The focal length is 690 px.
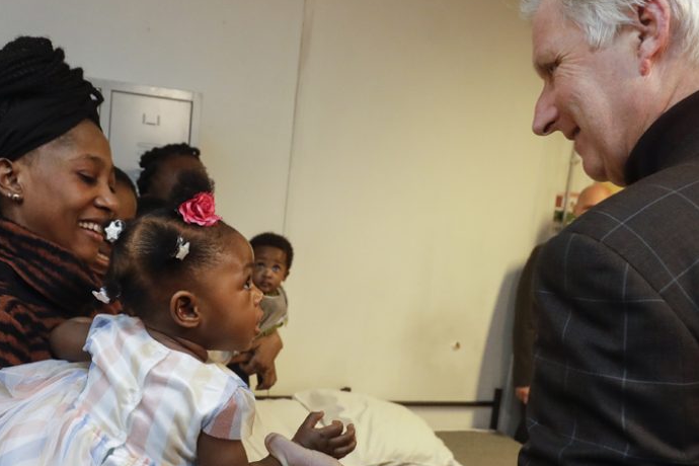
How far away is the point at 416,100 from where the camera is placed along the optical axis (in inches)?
117

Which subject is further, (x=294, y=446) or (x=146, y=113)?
(x=146, y=113)

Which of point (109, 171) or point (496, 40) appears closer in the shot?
point (109, 171)

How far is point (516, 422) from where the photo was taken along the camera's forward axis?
3.32 metres

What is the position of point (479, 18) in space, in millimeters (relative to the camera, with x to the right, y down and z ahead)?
(578, -951, 3028)

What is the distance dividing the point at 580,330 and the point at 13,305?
890 millimetres

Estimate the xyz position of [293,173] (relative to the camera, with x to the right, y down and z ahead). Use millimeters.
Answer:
(-226, -242, 2836)

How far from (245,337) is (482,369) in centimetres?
216

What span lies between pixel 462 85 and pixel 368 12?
53 centimetres

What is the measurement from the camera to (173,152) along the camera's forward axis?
7.86ft

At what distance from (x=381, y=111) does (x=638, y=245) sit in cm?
233

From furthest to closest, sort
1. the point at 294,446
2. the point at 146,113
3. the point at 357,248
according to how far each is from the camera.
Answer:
1. the point at 357,248
2. the point at 146,113
3. the point at 294,446

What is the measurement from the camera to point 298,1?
2.74 metres

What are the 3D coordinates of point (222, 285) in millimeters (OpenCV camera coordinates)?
(-228, 93, 1270)

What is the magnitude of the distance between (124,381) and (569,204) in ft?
8.53

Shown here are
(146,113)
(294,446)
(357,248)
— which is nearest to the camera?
(294,446)

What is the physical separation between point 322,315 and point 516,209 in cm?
104

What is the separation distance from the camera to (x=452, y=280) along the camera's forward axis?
3.16 m

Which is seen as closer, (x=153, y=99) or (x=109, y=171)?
(x=109, y=171)

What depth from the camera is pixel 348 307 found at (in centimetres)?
300

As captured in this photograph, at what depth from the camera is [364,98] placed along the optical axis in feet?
9.49

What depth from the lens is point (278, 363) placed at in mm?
2940

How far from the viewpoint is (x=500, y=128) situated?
3.14m
